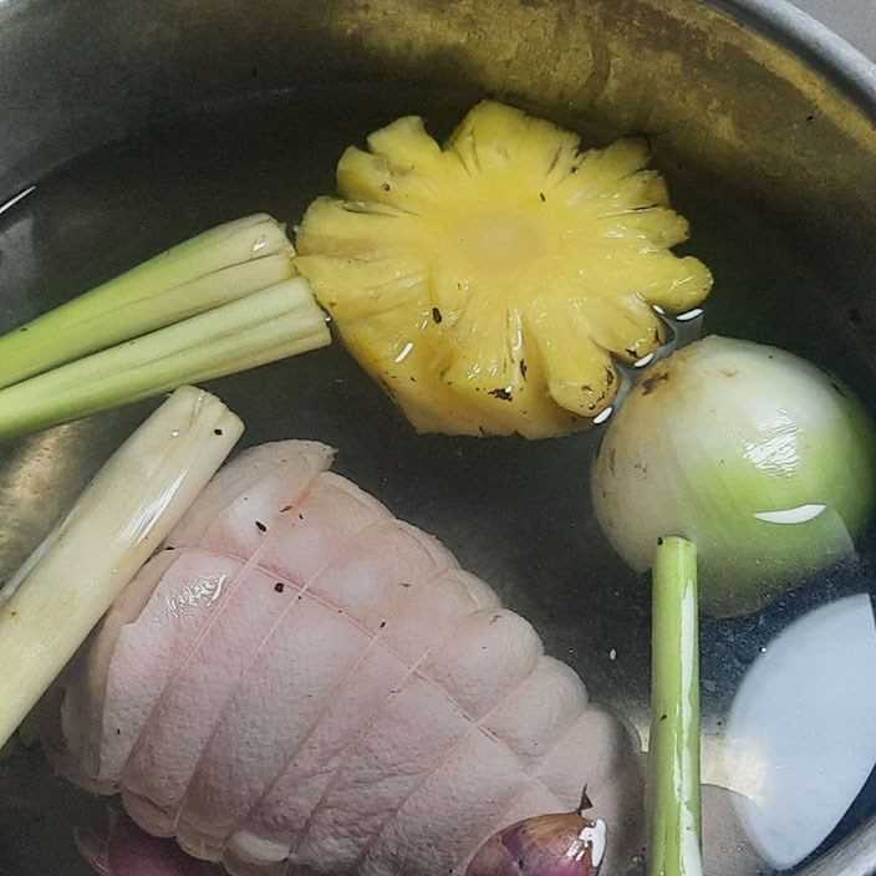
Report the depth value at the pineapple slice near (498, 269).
The pineapple slice near (498, 269) sits about 47.0 cm away.
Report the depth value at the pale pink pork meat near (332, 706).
The pale pink pork meat near (332, 706) sits about 40.3 cm away.
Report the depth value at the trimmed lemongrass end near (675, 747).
The trimmed lemongrass end near (675, 747) sits about 41.6 cm away.
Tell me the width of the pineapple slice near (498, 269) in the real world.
10.8 cm wide.
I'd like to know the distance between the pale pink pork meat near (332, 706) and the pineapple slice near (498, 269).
Best guess: 13.2 cm.
